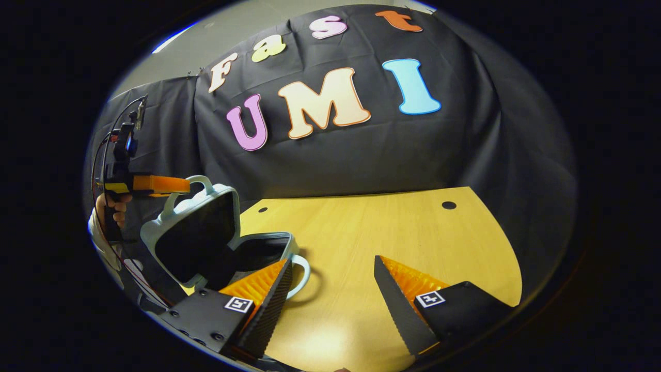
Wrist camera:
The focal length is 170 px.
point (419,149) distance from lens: 0.580 meters
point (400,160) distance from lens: 0.621 meters
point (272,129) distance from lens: 0.691 meters
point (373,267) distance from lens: 0.350 meters
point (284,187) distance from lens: 0.816 meters
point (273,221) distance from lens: 0.682 meters
